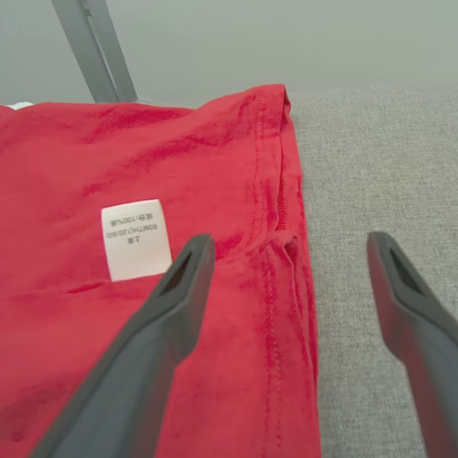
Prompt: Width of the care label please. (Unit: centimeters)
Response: around 2.7 cm

